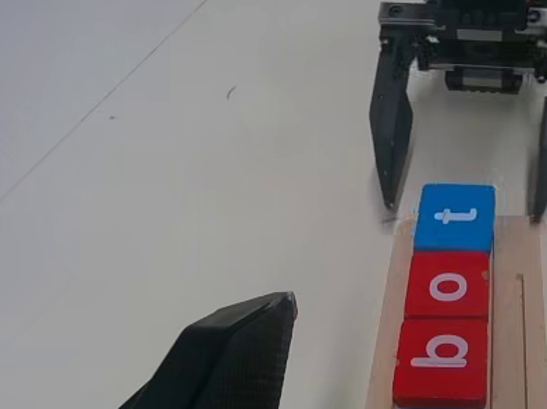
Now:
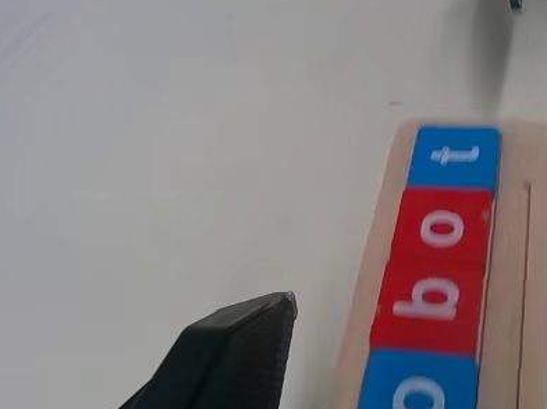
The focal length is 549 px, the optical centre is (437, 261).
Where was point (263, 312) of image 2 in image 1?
on the gripper
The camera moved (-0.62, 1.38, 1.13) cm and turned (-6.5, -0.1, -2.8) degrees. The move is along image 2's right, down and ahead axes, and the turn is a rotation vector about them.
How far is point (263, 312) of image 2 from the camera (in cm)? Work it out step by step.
Same point in image 1: it moves with the camera, so can't triangulate
Depth by eye ≈ 8.9 cm
